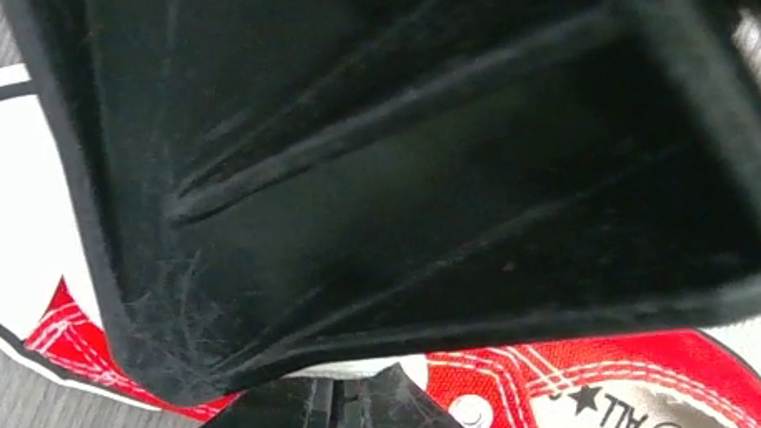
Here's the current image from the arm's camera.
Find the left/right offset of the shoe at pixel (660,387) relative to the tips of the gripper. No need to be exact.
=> About 3 inches right.
